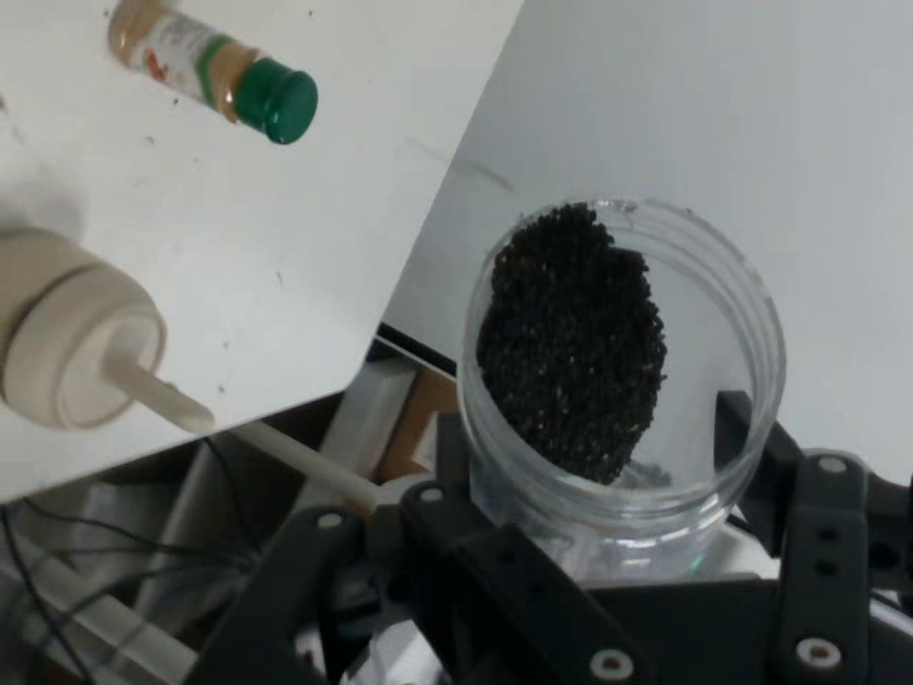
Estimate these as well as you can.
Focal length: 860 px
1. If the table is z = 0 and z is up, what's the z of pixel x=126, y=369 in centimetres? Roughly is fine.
9 cm
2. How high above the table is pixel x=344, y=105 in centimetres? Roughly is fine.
0 cm
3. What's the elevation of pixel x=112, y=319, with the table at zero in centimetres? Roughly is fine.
8 cm
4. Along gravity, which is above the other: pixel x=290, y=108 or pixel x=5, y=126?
pixel x=290, y=108
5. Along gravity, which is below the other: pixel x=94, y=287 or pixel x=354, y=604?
pixel x=94, y=287
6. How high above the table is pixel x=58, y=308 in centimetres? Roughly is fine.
7 cm
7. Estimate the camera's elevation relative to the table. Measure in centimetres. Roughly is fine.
32 cm
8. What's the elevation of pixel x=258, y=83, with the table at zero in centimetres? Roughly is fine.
9 cm
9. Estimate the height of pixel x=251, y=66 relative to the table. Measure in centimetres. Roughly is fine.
8 cm
